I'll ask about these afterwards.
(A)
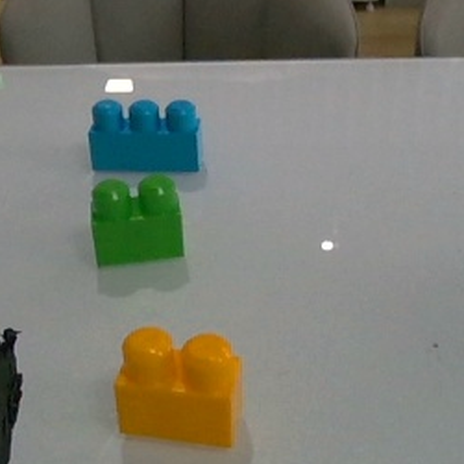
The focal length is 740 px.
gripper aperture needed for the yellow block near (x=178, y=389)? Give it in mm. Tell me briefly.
From the image, the width of the yellow block near (x=178, y=389) is estimated at 66 millimetres.
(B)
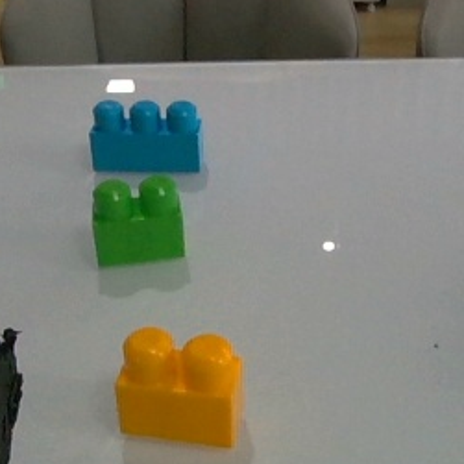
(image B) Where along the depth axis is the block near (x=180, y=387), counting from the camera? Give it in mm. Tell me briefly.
Along the camera's viewing axis, the block near (x=180, y=387) is 383 millimetres out.
